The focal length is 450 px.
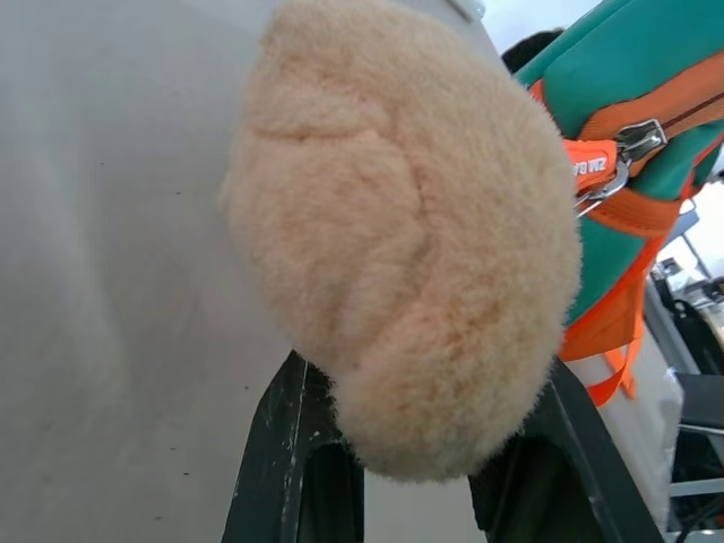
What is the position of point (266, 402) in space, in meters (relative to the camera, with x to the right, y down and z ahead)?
(-0.014, 0.019, 0.065)

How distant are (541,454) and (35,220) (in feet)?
0.417

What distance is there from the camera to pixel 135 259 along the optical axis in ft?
0.418

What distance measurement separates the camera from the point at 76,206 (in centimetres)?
12.3

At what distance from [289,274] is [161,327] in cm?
8.0

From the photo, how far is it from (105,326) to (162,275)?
0.89 inches

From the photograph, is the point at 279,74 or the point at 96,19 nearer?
the point at 279,74

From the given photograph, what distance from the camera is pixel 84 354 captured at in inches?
4.21

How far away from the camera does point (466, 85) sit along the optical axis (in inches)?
2.27

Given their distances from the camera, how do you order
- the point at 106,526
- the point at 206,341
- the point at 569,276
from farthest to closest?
the point at 206,341 > the point at 106,526 > the point at 569,276

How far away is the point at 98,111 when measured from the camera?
14.3cm

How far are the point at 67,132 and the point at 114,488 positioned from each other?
0.101 m

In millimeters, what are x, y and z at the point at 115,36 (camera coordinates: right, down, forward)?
(-90, -87, 162)

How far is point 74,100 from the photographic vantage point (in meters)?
0.138

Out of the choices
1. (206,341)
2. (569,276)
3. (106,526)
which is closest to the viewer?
(569,276)

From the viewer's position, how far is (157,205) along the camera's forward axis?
0.141 metres

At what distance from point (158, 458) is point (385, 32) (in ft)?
0.343

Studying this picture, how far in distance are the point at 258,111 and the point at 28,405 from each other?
82mm

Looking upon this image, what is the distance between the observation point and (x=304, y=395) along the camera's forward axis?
64 mm

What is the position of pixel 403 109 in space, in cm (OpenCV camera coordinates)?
(0.5, -2.1, 5.8)

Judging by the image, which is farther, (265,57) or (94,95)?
(94,95)

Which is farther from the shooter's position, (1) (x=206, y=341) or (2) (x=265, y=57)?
(1) (x=206, y=341)

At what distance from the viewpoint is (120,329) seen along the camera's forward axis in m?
0.115
